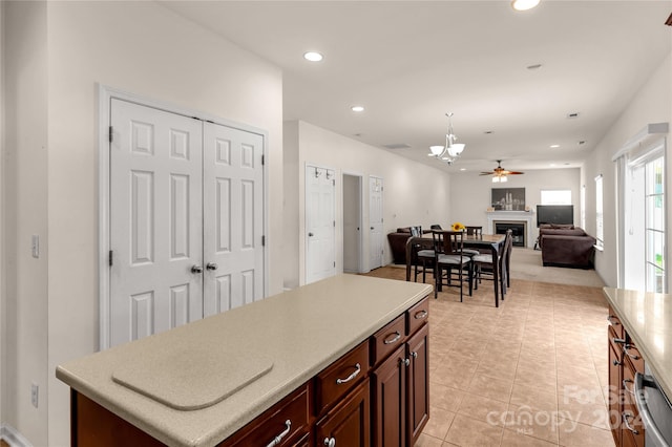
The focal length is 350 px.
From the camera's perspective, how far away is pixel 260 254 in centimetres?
305

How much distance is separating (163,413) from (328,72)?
327 centimetres

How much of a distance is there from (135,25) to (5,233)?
1.47 meters

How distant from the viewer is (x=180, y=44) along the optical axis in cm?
242

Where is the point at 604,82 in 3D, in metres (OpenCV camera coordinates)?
(2.80, -1.48, 3.65)

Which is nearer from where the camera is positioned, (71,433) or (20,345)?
(71,433)

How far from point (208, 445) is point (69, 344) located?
64.9 inches

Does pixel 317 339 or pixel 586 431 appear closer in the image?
pixel 317 339

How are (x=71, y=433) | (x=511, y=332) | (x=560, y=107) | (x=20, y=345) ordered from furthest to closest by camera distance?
(x=560, y=107) > (x=511, y=332) > (x=20, y=345) > (x=71, y=433)

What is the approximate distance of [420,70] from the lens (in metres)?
3.39

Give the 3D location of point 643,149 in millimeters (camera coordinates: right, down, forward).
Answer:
(3281, -791, 3734)

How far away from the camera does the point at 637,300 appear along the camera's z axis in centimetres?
173

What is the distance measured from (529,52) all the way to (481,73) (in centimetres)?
52

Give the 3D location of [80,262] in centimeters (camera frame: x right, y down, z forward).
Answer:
(-141, 22, 192)

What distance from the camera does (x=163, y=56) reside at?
232 cm

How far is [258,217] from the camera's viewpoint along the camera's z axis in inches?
119

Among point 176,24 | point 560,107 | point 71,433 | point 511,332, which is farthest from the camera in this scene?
point 560,107

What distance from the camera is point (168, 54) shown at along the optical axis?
2354mm

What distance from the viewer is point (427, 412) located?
1964 millimetres

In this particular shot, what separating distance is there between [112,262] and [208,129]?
1144 millimetres

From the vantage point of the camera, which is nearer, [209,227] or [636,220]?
[209,227]

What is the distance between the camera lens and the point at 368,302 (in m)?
1.69

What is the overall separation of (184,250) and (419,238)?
3757 mm
